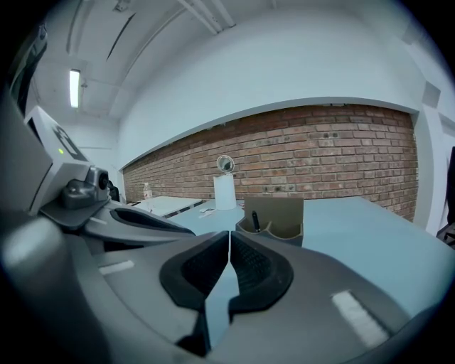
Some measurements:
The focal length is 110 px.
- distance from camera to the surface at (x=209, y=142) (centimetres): 93.1
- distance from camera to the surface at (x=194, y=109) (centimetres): 81.6
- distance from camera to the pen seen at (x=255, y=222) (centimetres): 22.8
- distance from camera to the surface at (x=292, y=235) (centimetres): 22.3
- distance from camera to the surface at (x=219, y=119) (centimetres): 75.1
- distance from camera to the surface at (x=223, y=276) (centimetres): 19.7
